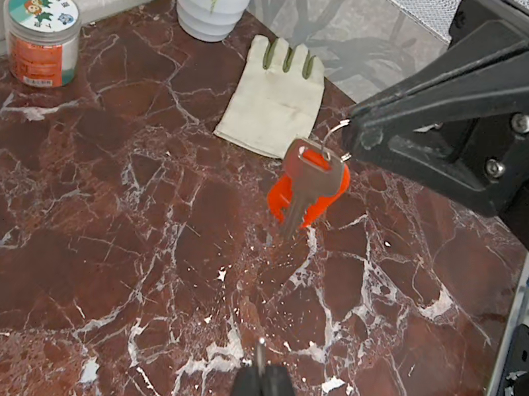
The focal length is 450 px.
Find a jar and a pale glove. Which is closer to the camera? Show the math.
Jar: pixel (38, 12), depth ≈ 52.8 cm
Pale glove: pixel (272, 111), depth ≈ 68.2 cm
Depths: 52.8 < 68.2
Closer: jar
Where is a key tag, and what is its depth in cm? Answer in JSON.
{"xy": [316, 154], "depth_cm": 16.7}
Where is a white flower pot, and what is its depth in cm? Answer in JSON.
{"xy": [206, 17], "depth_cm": 69.5}
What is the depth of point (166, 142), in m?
0.587
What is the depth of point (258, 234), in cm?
55.1
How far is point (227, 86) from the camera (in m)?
0.695
